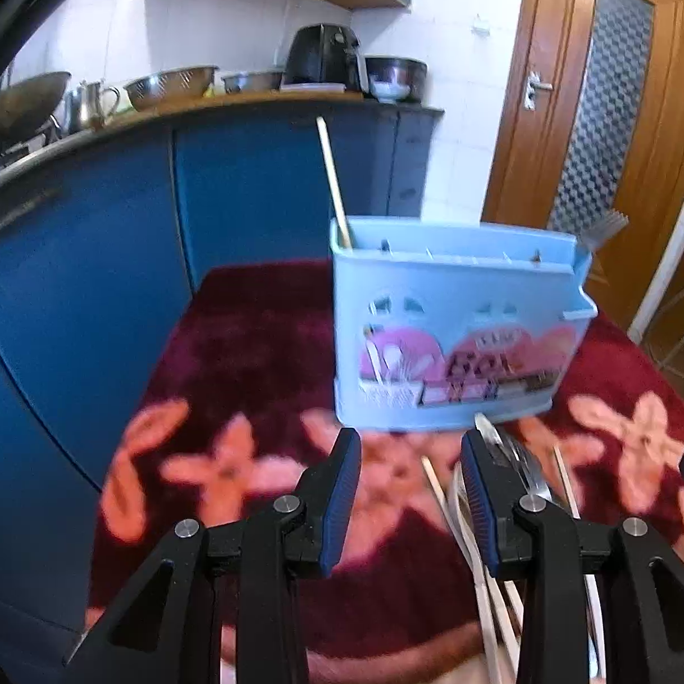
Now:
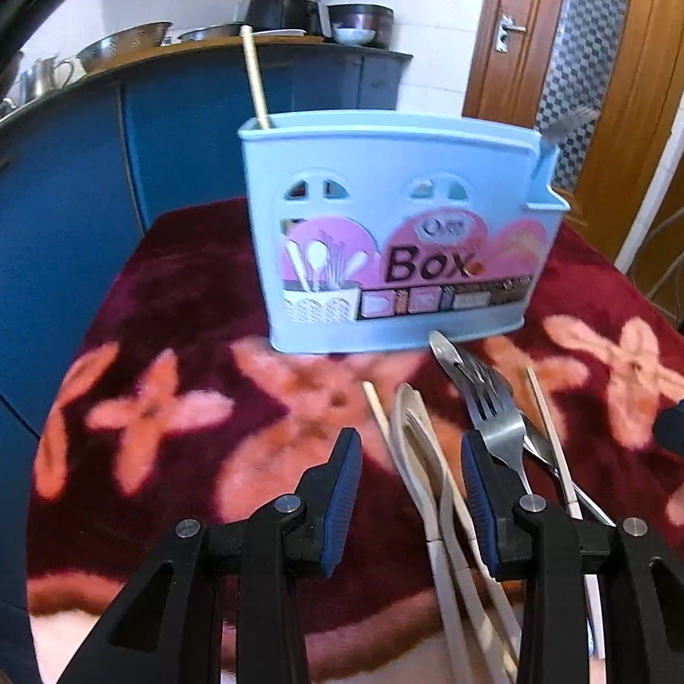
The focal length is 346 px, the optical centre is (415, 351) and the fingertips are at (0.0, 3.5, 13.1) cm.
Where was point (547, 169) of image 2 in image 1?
[580, 274]
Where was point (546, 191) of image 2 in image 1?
[579, 295]
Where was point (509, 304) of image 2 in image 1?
[541, 389]
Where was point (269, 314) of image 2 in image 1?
[338, 393]
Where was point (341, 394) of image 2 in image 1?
[403, 467]
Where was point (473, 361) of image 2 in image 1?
[510, 441]
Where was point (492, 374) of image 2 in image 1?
[525, 452]
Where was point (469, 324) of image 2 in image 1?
[507, 408]
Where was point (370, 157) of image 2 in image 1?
[445, 283]
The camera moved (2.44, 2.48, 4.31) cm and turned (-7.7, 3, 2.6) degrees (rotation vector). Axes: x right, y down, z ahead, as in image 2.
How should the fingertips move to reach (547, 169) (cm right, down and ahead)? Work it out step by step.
In image 1: (580, 274)
Lens distortion: too large to triangulate
Depth by eye ≈ 20.6 cm
Right of the camera ≈ 9.2 cm
Down from the camera ≈ -12.8 cm
From the fingertips = (right, down, depth) - fingertips = (9.2, -12.8, 20.6) - (0.0, 3.5, 13.1) = (9.2, -16.3, 7.5) cm
Would the fingertips close on that exact spot? no
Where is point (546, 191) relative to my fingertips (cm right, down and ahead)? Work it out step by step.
In image 1: (579, 295)
Lens distortion: too large to triangulate
Depth by eye ≈ 21.3 cm
Right of the camera ≈ 9.2 cm
Down from the camera ≈ -11.3 cm
From the fingertips = (right, down, depth) - fingertips = (9.2, -11.3, 21.3) - (0.0, 3.5, 13.1) = (9.2, -14.8, 8.2) cm
Would the fingertips close on that exact spot? no
